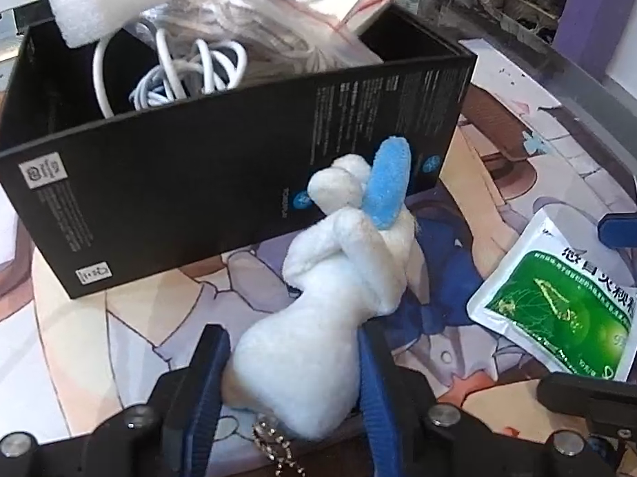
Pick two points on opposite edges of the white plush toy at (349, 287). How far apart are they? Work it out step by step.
True size ≈ 3.8 cm
Endpoints: (285, 259), (396, 308)
Size in pixels = √((396 - 285)² + (308 - 259)²) = 121 px
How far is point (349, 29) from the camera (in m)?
0.142
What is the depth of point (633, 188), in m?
0.217
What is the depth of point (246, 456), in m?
0.118
